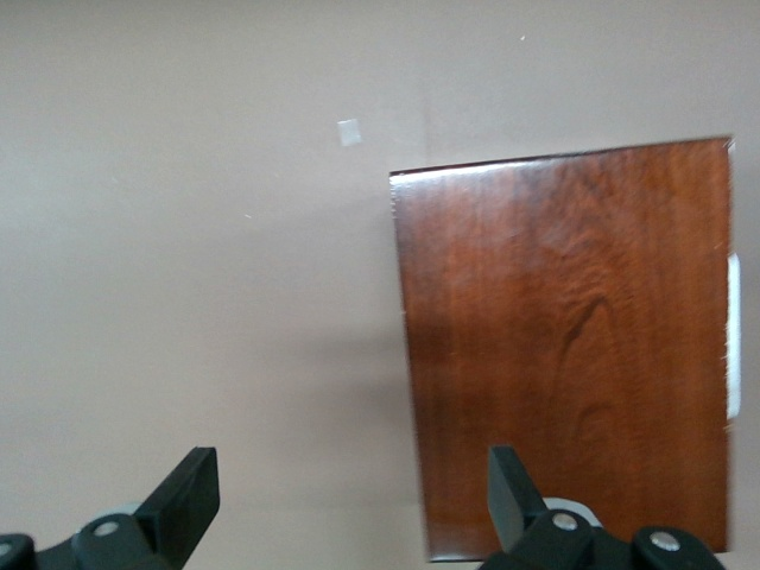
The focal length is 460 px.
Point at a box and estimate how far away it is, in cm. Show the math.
Pixel: (570, 343)
Edge pixels: (559, 156), (593, 508)
Apparent span = √((593 − 559)² + (508 − 156)²) = 354 px
Physical span ≈ 29.4 cm
Distance from the camera = focal length × physical span / apparent span = 460 × 29.4 / 354 = 38.2 cm
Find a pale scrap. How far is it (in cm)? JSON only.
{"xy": [348, 131], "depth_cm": 56.2}
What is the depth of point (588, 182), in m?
0.349
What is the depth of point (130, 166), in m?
0.591
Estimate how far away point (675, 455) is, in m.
0.376
